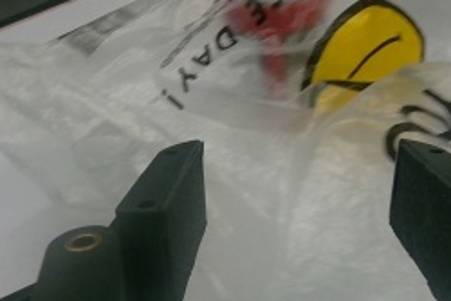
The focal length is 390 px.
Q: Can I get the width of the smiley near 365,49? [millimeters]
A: Maybe 43 mm.
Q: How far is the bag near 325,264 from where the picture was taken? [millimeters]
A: That's 184 mm.
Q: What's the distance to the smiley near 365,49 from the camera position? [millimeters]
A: 235 mm from the camera.
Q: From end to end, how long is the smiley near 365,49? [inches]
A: It's about 3.0 in long.
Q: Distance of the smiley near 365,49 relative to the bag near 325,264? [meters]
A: roughly 0.132 m
